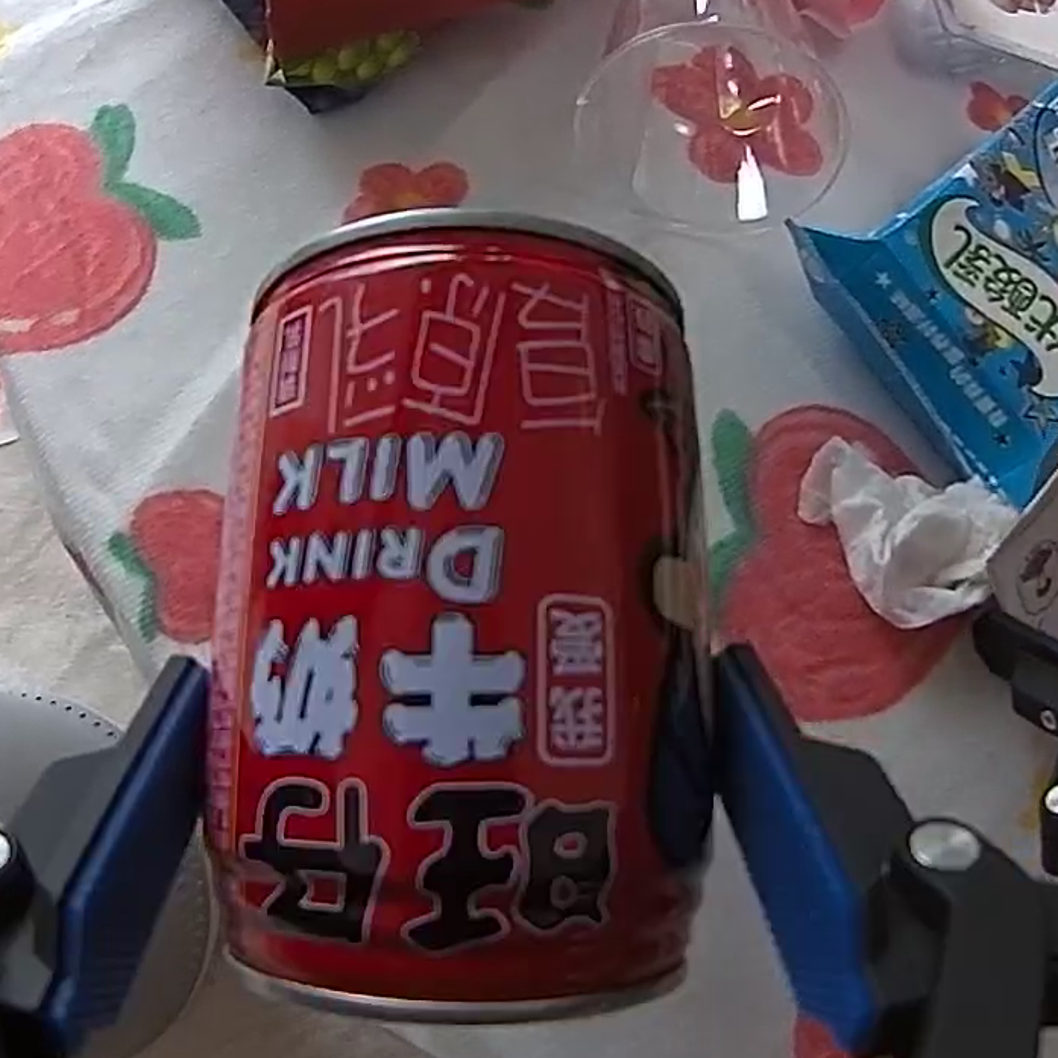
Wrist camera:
Straight-line distance, the red milk-drink can at <459, 651> to the blue carton at <1007, 287>: 0.183 m.
The estimated depth of the red milk-drink can at <459, 651> from the camera is 0.089 m.
Side to side, the width of the red milk-drink can at <459, 651> is about 0.055 m.
